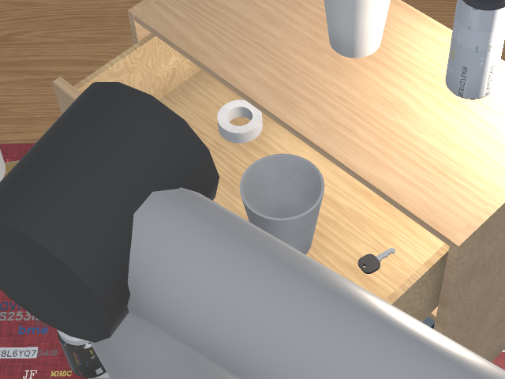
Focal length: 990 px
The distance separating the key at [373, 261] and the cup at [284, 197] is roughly 12.3 centimetres.
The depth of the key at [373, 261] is 110.2 centimetres.
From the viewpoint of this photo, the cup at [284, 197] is 112.1 centimetres away.
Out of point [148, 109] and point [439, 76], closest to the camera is point [148, 109].
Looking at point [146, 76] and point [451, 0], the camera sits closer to point [146, 76].
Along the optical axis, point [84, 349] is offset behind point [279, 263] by 75.9 centimetres.
